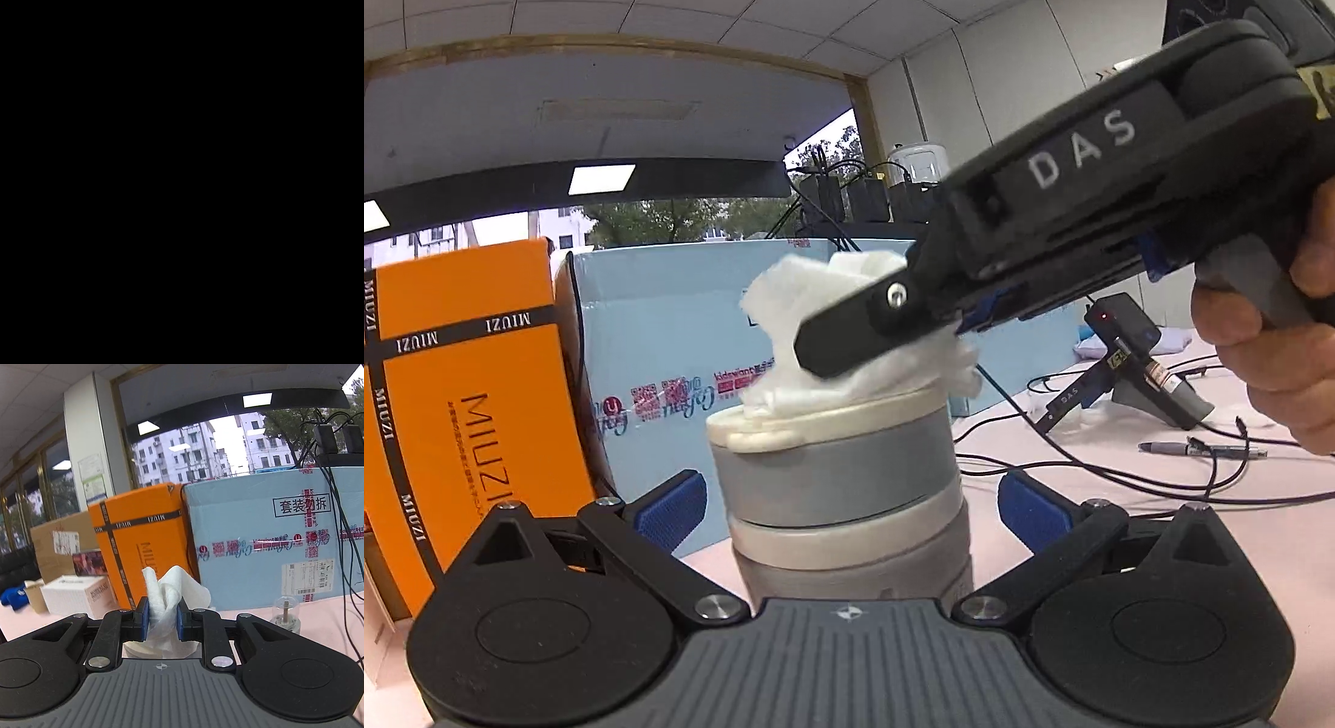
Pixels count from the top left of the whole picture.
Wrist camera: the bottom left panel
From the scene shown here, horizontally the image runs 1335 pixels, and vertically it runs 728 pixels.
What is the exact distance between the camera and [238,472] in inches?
135.05

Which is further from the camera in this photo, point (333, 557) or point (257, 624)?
point (333, 557)

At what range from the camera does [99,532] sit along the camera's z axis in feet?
1.539

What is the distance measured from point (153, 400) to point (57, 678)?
3.722 meters

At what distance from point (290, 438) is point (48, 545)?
394.1 cm

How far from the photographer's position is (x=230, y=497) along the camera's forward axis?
40.3cm

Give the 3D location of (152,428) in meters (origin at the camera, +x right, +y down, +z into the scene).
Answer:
(-0.506, -2.230, 3.485)

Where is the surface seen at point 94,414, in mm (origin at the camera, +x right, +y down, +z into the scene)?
(-877, -1401, 1745)

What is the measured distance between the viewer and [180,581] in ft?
0.448

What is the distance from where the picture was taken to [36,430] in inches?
92.19

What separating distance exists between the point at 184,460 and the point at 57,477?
7.623 feet

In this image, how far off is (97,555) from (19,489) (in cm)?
386.4

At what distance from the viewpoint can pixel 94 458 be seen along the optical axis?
1877 millimetres

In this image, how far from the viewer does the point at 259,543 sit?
409 millimetres

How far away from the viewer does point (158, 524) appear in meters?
0.426

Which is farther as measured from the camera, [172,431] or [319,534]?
[172,431]

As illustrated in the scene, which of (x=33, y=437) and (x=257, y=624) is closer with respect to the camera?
(x=257, y=624)
